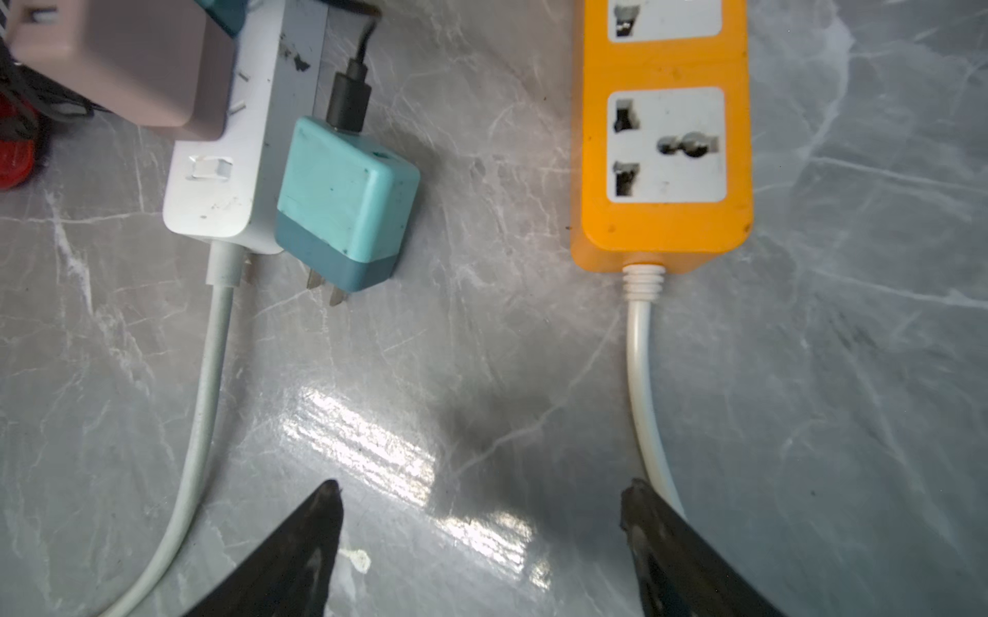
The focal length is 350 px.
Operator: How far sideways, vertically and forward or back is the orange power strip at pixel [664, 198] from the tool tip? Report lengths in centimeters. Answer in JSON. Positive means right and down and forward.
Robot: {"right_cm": 5.4, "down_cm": -6.7, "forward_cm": 4.4}
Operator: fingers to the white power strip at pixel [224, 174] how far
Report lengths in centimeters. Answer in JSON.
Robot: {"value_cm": 14.5}
